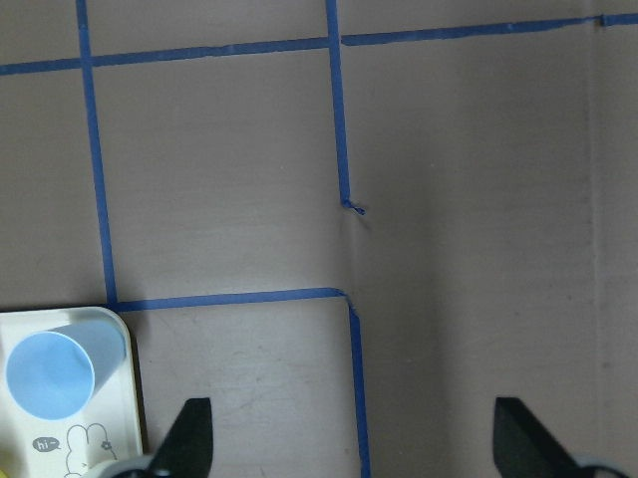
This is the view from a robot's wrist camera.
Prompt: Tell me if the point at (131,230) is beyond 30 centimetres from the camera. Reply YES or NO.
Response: YES

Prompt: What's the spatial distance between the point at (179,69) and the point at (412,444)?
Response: distance from the point at (179,69) to the point at (412,444) is roughly 43.3 centimetres

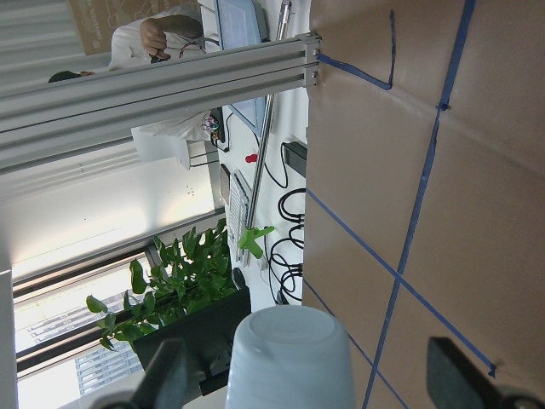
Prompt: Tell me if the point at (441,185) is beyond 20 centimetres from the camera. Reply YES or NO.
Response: YES

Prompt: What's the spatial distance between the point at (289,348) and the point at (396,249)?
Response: distance from the point at (289,348) to the point at (396,249) is roughly 37.2 centimetres

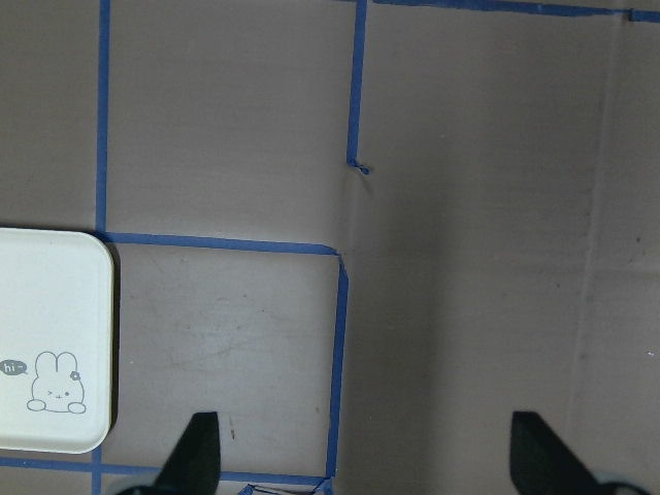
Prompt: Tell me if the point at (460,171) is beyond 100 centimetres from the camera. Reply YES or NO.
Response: NO

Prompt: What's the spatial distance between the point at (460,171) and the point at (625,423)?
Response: distance from the point at (460,171) to the point at (625,423) is roughly 31.1 centimetres

